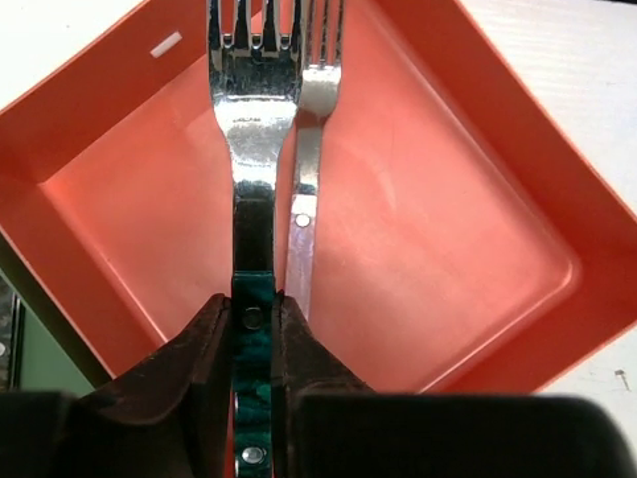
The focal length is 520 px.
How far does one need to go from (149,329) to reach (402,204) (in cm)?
13.1

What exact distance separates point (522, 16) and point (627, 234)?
0.117 m

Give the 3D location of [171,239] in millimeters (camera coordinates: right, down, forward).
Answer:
(-70, 0, 240)

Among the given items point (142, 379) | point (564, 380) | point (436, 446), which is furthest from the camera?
point (564, 380)

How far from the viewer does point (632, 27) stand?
24.9cm

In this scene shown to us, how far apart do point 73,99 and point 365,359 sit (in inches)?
6.59

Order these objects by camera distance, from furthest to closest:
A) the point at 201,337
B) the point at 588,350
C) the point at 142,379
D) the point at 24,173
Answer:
the point at 24,173 → the point at 588,350 → the point at 201,337 → the point at 142,379

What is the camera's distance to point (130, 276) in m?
0.239

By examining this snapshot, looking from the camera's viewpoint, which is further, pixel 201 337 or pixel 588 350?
pixel 588 350

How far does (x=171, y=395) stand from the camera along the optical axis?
76 mm

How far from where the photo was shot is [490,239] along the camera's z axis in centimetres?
24.2

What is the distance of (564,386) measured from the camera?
24.2 centimetres

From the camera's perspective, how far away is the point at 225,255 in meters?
0.240

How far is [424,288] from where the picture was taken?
9.48 inches

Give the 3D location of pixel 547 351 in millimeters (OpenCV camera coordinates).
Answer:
(87, 43, 205)

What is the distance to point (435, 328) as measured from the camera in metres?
0.240

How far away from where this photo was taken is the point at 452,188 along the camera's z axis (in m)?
0.243

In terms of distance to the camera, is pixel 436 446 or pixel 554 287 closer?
pixel 436 446

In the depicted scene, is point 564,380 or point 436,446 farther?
point 564,380

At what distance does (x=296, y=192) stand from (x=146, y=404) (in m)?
0.174

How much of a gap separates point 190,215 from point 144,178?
0.029 meters

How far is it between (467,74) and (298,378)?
0.170 meters

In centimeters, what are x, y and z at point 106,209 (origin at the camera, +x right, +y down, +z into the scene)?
(-10.1, -1.4, 24.0)
